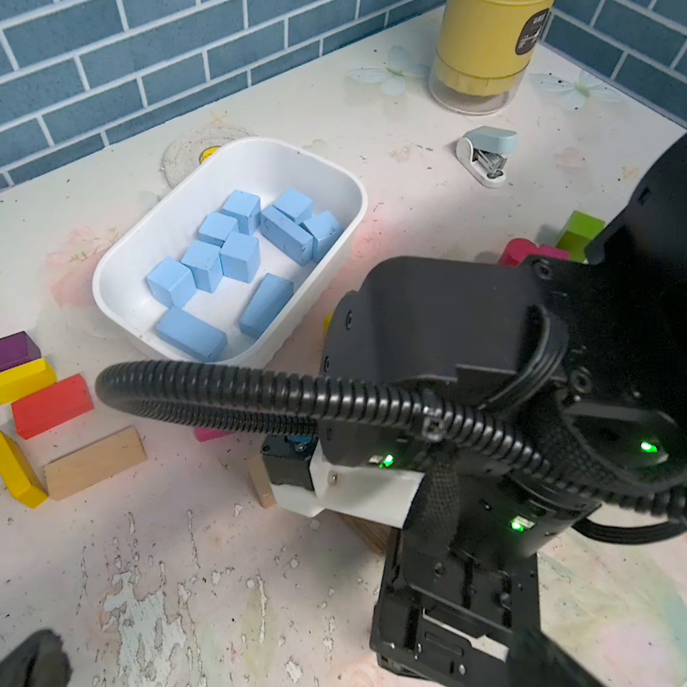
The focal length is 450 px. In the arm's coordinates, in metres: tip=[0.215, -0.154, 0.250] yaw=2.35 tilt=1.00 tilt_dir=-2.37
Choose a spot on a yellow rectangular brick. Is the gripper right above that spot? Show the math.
Yellow rectangular brick: pixel (17, 382)
Spot straight below the gripper: (284, 650)
Offset right in the image ≈ -0.223 m
Offset up in the image ≈ 0.185 m
Image right, in the arm's axes = (cos(yaw), sin(yaw)) = (cos(2.35), sin(2.35)) = (-0.703, 0.711)
Image up, in the arm's axes = (-sin(yaw), cos(yaw)) = (-0.711, -0.703)
Move = offset right × image right + offset up × image up = -0.223 × (-0.703, 0.711) + 0.185 × (-0.711, -0.703) = (0.025, -0.289) m
New position = tip + move = (0.215, -0.154) + (0.025, -0.289) = (0.240, -0.443) m
Distance to move = √(0.025² + (-0.289)²) = 0.290 m
Lined up (within 0.02 m)? 0.290 ≥ 0.02, so no
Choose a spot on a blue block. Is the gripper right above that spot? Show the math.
Blue block: pixel (183, 329)
Spot straight below the gripper: (284, 650)
Offset right in the image ≈ -0.088 m
Offset up in the image ≈ 0.231 m
Image right, in the arm's axes = (cos(yaw), sin(yaw)) = (cos(2.35), sin(2.35)) = (-0.703, 0.711)
Image up, in the arm's axes = (-sin(yaw), cos(yaw)) = (-0.711, -0.703)
Move = offset right × image right + offset up × image up = -0.088 × (-0.703, 0.711) + 0.231 × (-0.711, -0.703) = (-0.102, -0.225) m
New position = tip + move = (0.215, -0.154) + (-0.102, -0.225) = (0.113, -0.379) m
Distance to move = √((-0.102)² + (-0.225)²) = 0.247 m
Lined up (within 0.02 m)? 0.247 ≥ 0.02, so no
